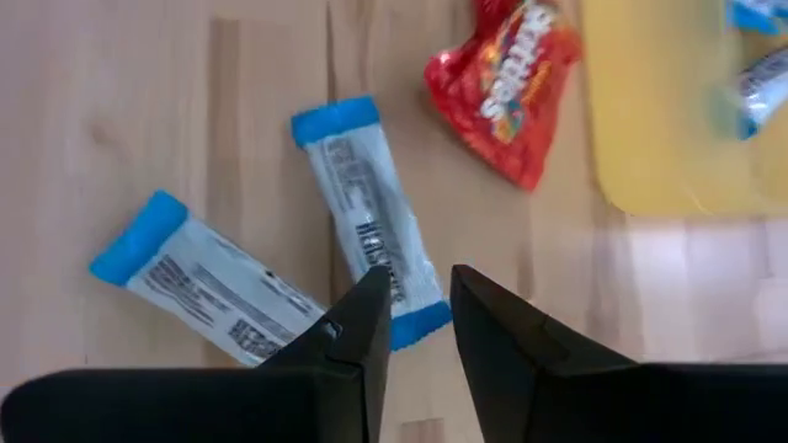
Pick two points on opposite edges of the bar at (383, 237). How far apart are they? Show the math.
Physical size ≈ 9.1 cm
Edges: (327, 105), (425, 336)
Size in pixels = √((425 − 327)² + (336 − 105)²) = 251 px
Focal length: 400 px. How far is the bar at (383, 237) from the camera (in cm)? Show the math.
Distance = focal length × physical size / size in pixels = 400 × 9.1 / 251 = 14.5 cm
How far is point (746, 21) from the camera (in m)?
0.20
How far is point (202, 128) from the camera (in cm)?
14.3
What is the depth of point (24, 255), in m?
0.12
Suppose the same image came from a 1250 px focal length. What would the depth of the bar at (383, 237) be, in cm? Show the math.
Distance = focal length × physical size / size in pixels = 1250 × 9.1 / 251 = 45.3 cm
